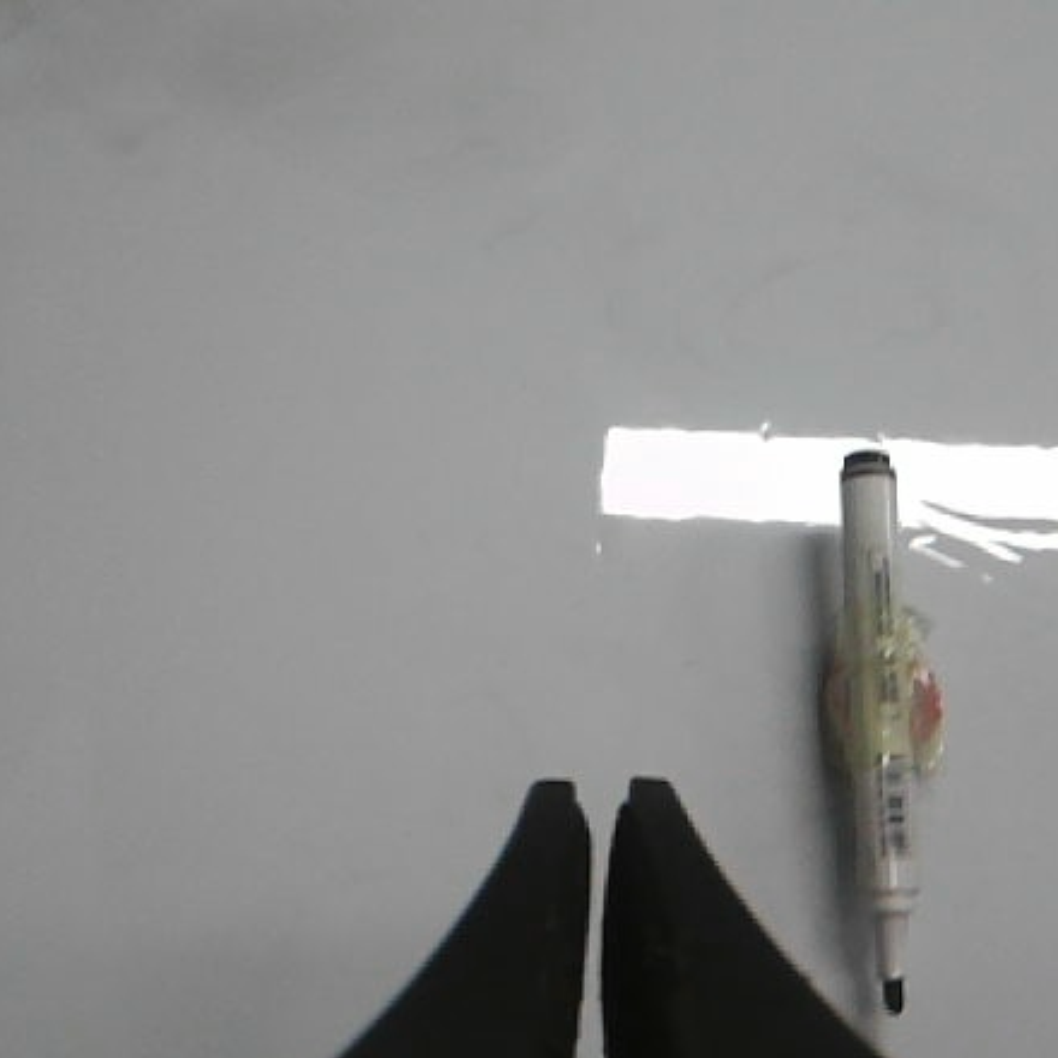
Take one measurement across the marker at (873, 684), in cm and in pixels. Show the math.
Physical size ≈ 14.1 cm
Edge pixels: (859, 453), (894, 1012)
Size in pixels = sqrt((894 - 859)^2 + (1012 - 453)^2) = 560 px
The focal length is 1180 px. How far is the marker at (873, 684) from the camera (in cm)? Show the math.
Distance from the camera = focal length * physical size / size in pixels = 1180 * 14.1 / 560 = 29.7 cm
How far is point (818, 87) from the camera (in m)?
0.408
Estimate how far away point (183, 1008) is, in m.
0.281
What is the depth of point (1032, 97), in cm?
41.3
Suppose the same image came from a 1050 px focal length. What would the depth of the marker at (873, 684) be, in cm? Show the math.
Distance from the camera = focal length * physical size / size in pixels = 1050 * 14.1 / 560 = 26.4 cm
